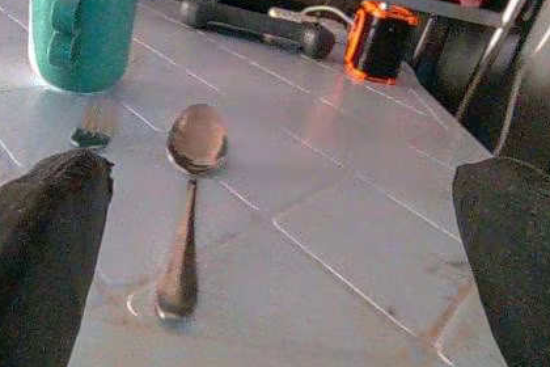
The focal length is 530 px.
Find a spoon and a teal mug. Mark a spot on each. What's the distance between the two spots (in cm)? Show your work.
Spoon: at (197, 142), depth ≈ 35.9 cm
Teal mug: at (84, 0), depth ≈ 37.4 cm
Gap in the image plane ≈ 12.9 cm
Depth gap = 37.4 - 35.9 = 1.5 cm
Straight-line distance = sqrt(gap in the image plane^2 + depth gap^2) = sqrt(12.9^2 + 1.5^2) = 13.0 cm
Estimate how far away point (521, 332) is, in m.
0.08
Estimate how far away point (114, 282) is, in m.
0.24
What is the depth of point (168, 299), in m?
0.23
